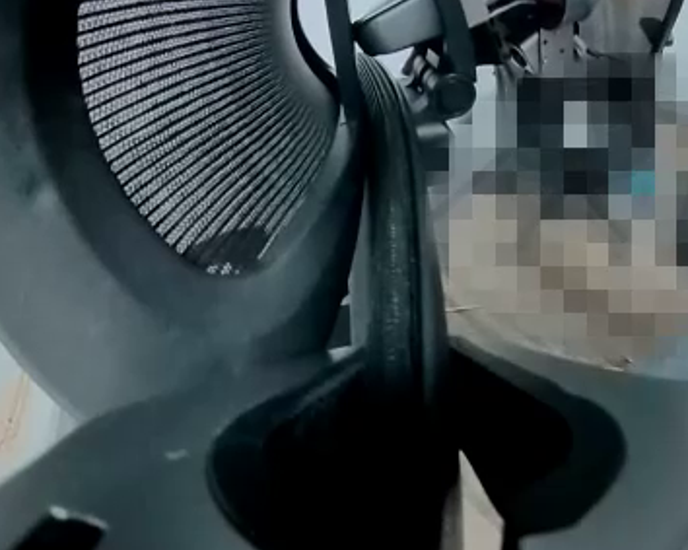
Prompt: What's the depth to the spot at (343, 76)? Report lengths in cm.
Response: ~13.9 cm.

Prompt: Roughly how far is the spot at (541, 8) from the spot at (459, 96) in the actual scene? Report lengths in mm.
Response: ~84 mm.

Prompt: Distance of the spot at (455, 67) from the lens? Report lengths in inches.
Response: ~5.3 in.

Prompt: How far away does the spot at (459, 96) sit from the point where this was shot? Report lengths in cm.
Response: ~14.9 cm.

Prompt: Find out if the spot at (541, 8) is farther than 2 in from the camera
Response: Yep.

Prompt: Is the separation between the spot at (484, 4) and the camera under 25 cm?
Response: Yep.

